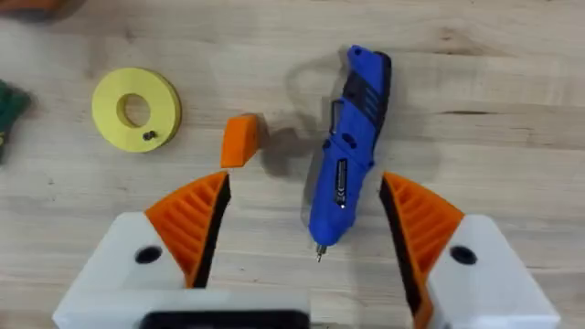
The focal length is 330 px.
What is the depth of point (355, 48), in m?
0.319
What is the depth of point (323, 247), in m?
0.374
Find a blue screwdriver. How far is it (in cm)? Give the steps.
Pixel: (352, 178)
Opposite edges: (322, 253), (373, 51)
Apparent span = √((373 − 322)² + (253 − 51)²) = 208 px
True span ≈ 22.1 cm
Distance = focal length × true span ÷ apparent span = 330 × 22.1 ÷ 208 = 35.1 cm
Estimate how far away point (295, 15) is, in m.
0.342
